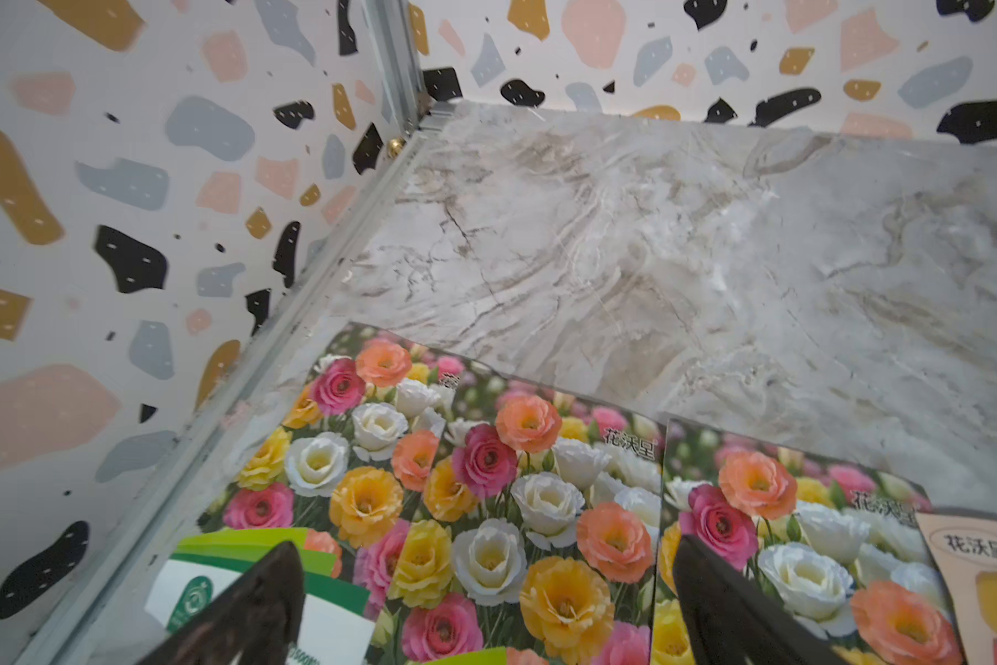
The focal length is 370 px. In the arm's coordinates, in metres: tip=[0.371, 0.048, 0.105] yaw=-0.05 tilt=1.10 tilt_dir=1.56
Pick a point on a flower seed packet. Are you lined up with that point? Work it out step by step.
Flower seed packet: at (527, 564)
Where the gripper would land, going straight down: (504, 593)
Error right in the image ≈ 0.011 m
Error up in the image ≈ 0.012 m
Image right, in the arm's axes = (cos(yaw), sin(yaw)) = (cos(-0.05), sin(-0.05)) = (0.999, -0.050)
Image up, in the arm's axes = (-sin(yaw), cos(yaw)) = (0.050, 0.999)
Move = error right * image right + error up * image up = 0.011 * (0.999, -0.050) + 0.012 * (0.050, 0.999) = (0.012, 0.011) m
Target = tip + move = (0.371, 0.048) + (0.012, 0.011) = (0.383, 0.059) m
Length of the move = sqrt(0.012^2 + 0.011^2) = 0.016 m
Lined up (within 0.02 m)? 0.016 < 0.02, so yes
